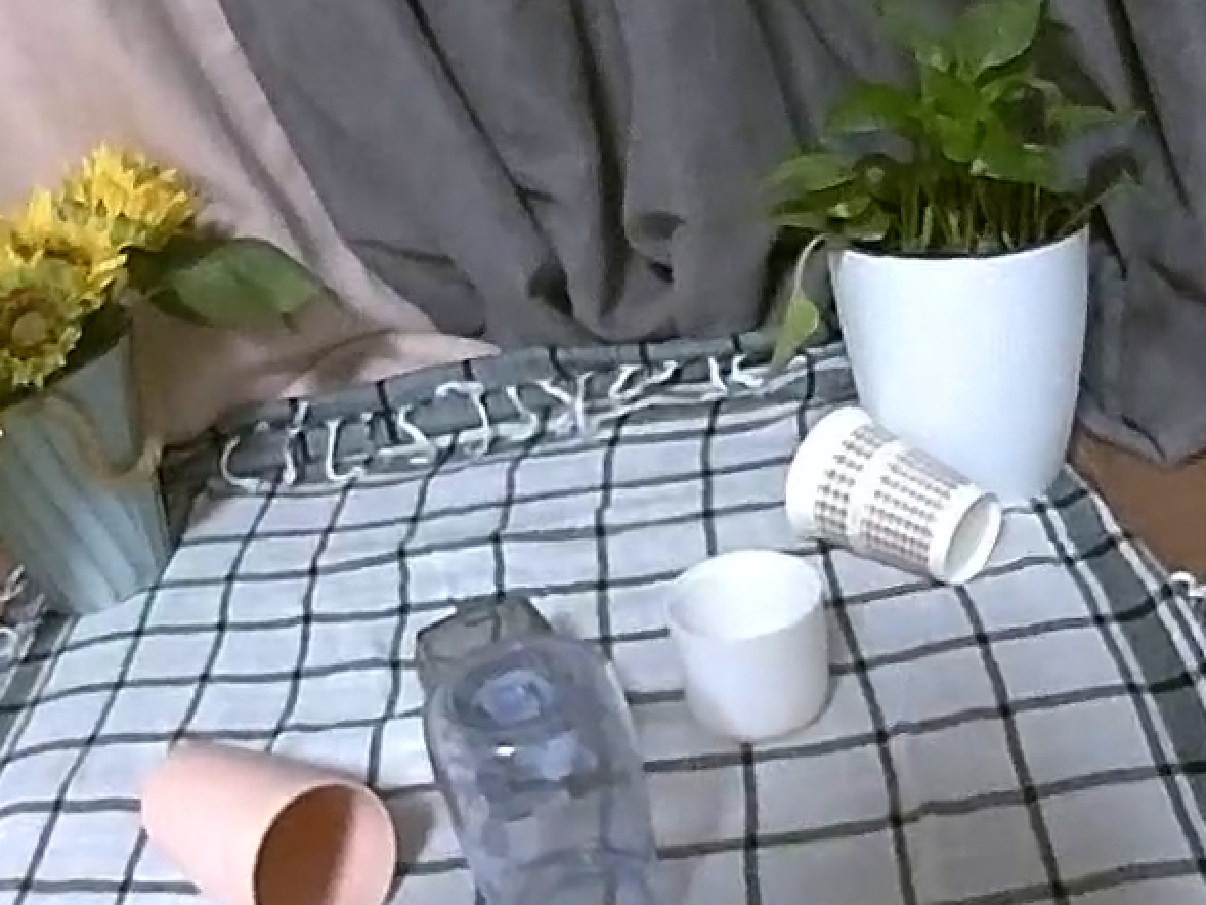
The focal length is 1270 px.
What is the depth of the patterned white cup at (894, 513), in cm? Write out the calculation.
Actual size ≈ 11.2 cm
Edges: (797, 450), (982, 571)
Apparent size = √((982 - 797)² + (571 - 450)²) = 221 px
Distance = focal length · actual size / apparent size = 1270 · 11.2 / 221 = 64.4 cm
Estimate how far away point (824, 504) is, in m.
0.640
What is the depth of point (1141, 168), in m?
0.664
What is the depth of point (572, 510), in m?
0.752
